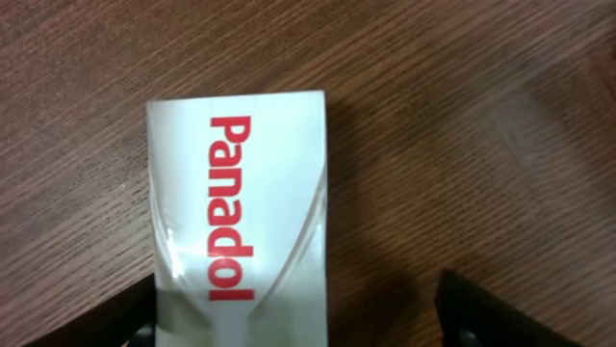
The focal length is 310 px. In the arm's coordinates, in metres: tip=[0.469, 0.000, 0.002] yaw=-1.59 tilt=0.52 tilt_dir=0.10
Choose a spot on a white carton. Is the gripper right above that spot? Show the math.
White carton: pixel (238, 158)
Where the gripper would land: (305, 285)
Offset right in the picture ≈ -0.016 m
Offset up in the picture ≈ 0.037 m
Picture right, in the arm's axes = (cos(yaw), sin(yaw)) = (cos(-1.59), sin(-1.59)) = (-0.019, -1.000)
Picture up, in the arm's axes = (-sin(yaw), cos(yaw)) = (1.000, -0.019)
Move = offset right × picture right + offset up × picture up = -0.016 × (-0.019, -1.000) + 0.037 × (1.000, -0.019) = (0.037, 0.015) m
Target = tip + move = (0.469, 0.000) + (0.037, 0.015) = (0.506, 0.015) m
Length of the move = √(0.037² + 0.015²) = 0.040 m
Lined up (within 0.02 m)? 0.040 ≥ 0.02, so no
